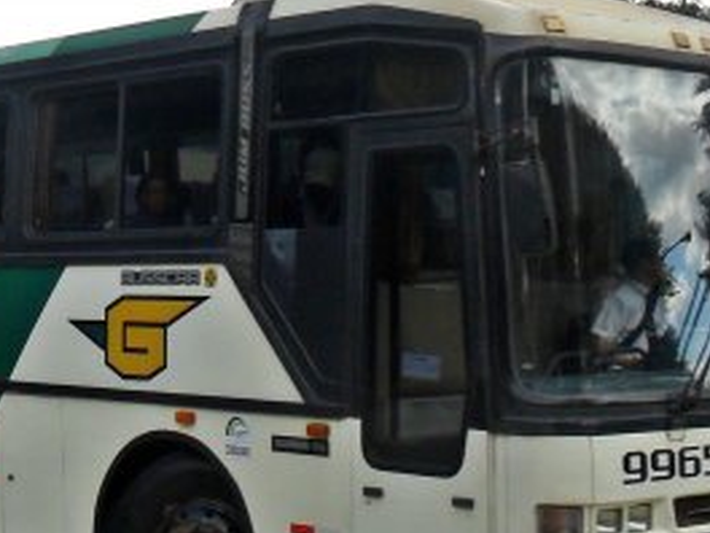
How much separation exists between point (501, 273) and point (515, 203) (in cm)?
28

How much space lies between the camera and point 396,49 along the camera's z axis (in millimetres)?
7430

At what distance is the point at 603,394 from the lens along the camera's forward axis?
697 centimetres

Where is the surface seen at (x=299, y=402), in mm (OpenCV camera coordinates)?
(-245, 597, 7674)

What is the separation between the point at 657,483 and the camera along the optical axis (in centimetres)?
706

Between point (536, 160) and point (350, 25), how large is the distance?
45.0 inches

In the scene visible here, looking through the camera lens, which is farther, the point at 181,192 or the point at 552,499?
the point at 181,192

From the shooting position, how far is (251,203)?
792cm

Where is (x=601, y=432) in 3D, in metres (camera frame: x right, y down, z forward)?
(0.95, 0.64, 6.89)

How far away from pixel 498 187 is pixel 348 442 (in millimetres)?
1332

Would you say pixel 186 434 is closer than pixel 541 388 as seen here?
No

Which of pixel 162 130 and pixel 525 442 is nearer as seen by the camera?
pixel 525 442

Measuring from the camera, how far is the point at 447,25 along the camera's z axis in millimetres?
7214

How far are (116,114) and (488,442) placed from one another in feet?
9.42

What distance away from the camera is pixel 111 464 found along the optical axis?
339 inches

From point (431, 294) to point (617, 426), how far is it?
0.90 meters

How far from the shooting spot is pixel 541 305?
694cm

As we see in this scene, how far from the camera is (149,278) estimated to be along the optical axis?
835 centimetres

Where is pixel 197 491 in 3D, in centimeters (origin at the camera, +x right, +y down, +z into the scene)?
(-75, 107, 828)

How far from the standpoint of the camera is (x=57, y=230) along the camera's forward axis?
8889mm

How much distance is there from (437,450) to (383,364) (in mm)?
472
